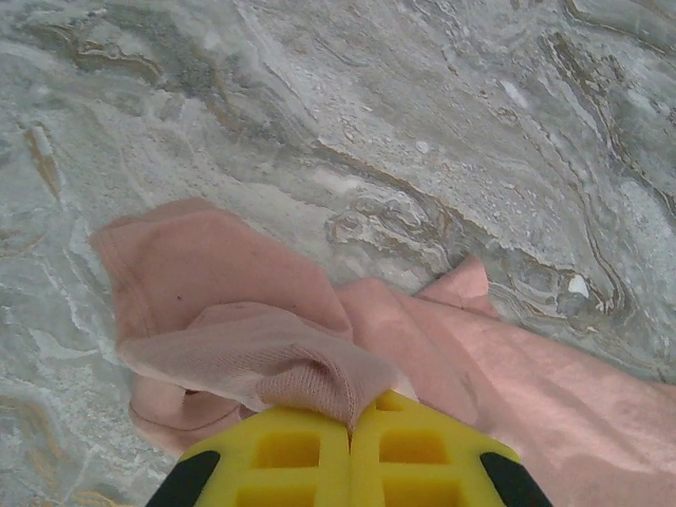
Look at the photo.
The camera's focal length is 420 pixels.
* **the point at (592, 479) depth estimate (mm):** 302
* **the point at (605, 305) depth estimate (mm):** 356
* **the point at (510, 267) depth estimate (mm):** 335
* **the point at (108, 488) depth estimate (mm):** 231
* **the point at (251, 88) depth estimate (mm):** 301
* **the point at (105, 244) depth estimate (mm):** 224
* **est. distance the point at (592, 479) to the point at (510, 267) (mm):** 165
